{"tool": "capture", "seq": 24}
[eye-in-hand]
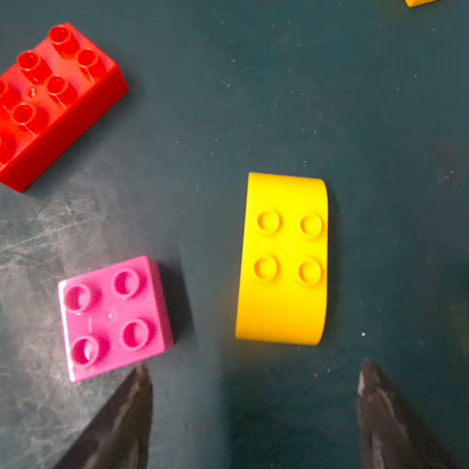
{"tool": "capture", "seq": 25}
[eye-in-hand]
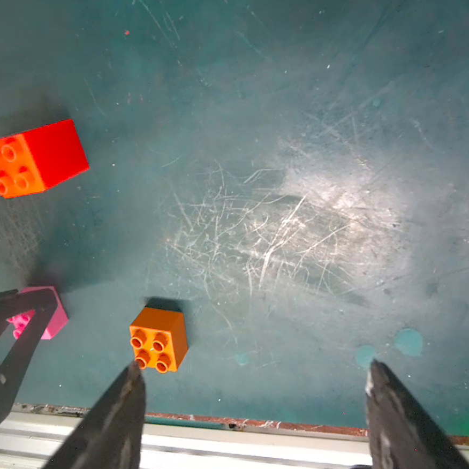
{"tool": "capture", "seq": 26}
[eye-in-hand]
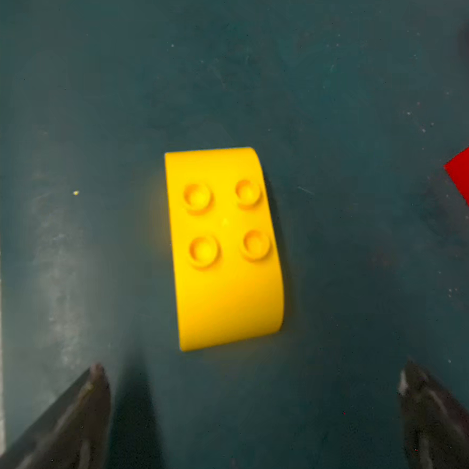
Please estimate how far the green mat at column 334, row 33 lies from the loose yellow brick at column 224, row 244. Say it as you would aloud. Thirteen centimetres.
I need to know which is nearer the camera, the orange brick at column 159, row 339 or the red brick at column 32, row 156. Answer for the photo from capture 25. The red brick.
